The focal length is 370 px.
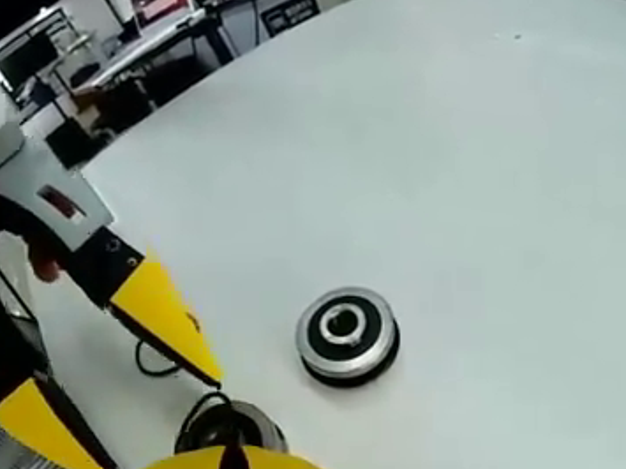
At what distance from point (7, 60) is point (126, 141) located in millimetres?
3277

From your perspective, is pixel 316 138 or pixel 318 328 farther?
pixel 316 138

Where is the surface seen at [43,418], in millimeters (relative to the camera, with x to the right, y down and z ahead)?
(-83, 58, 84)

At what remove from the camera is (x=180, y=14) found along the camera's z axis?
61.8cm

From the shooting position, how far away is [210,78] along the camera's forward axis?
606 millimetres

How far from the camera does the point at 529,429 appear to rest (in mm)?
113

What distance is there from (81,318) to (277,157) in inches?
7.93

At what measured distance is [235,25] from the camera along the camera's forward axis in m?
1.774

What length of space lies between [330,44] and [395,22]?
5.04 inches

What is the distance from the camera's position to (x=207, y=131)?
406mm

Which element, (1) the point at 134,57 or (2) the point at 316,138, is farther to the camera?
(1) the point at 134,57

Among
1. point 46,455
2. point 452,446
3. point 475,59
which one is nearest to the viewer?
point 46,455

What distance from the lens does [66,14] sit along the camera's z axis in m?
3.528

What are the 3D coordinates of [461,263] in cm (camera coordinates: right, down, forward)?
(7.5, 1.3, 17.9)

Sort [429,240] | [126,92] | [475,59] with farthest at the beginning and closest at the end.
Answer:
[126,92] > [475,59] > [429,240]

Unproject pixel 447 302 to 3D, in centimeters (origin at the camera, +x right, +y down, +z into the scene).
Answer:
(6.4, 3.0, 16.6)

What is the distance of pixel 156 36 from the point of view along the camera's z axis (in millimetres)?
571

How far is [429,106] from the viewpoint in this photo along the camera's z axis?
30.1 cm

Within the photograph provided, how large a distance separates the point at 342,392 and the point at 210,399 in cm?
6.3

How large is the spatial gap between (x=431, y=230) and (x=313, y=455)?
13.0 cm

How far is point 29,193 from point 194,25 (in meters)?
0.658

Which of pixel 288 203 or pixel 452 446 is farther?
pixel 288 203

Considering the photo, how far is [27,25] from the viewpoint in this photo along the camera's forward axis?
3.299 m
